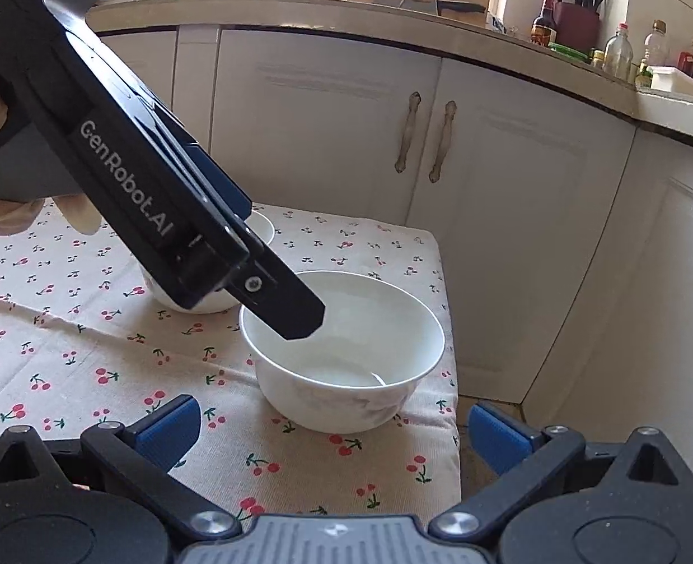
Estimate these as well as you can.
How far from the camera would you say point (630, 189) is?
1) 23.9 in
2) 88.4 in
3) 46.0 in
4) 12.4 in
1
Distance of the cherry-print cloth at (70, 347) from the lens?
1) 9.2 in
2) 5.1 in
1
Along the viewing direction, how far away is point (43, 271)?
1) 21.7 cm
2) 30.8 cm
2
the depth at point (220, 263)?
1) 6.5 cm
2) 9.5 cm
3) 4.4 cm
2
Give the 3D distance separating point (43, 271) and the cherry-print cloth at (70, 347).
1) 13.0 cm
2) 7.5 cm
1
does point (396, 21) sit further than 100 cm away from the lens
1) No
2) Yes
1
